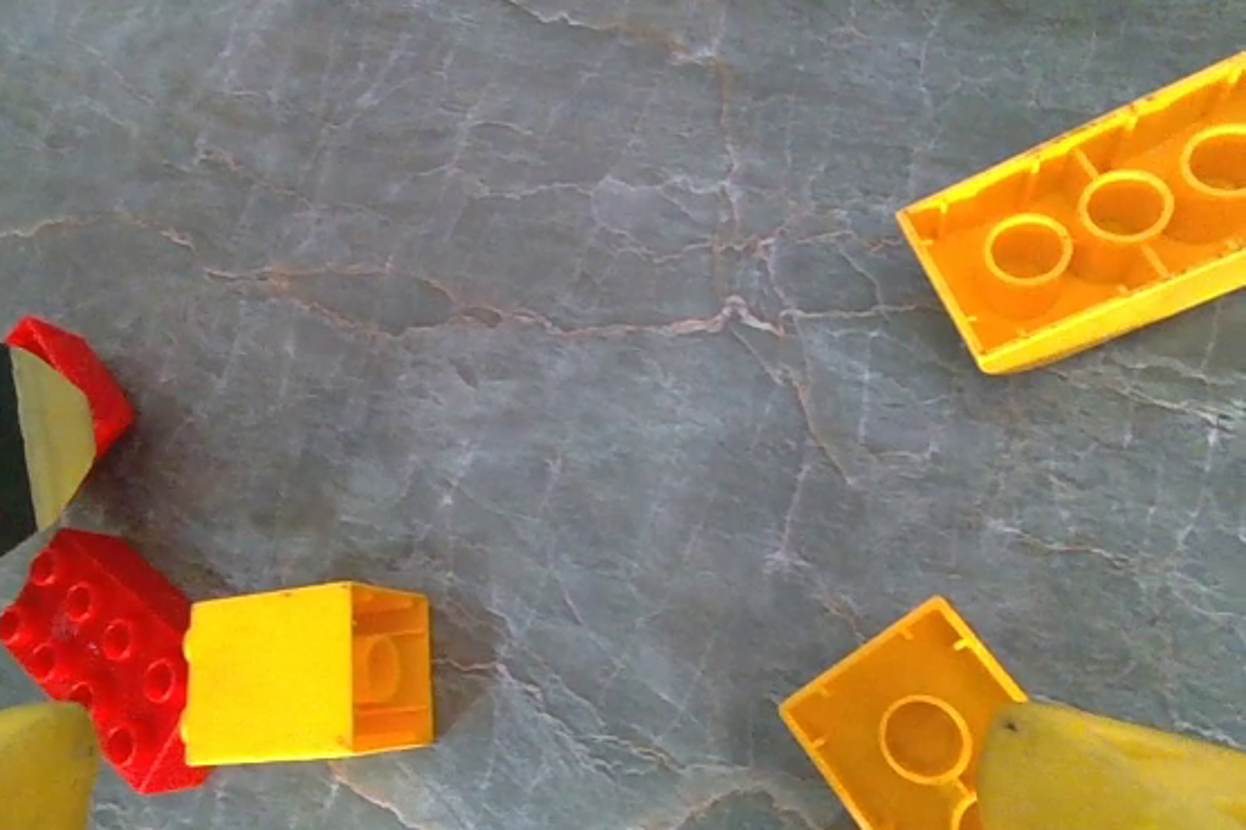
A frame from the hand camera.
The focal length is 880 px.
the yellow block observed depth: 16 centimetres
the longer orange brick located at (1089, 223) observed depth: 14 centimetres
the studded red brick located at (104, 649) observed depth: 20 centimetres
distance from the studded red brick located at (104, 649) to the longer orange brick located at (1089, 223): 21 centimetres
the yellow block width across: 3 centimetres
length estimate for the yellow block: 5 centimetres
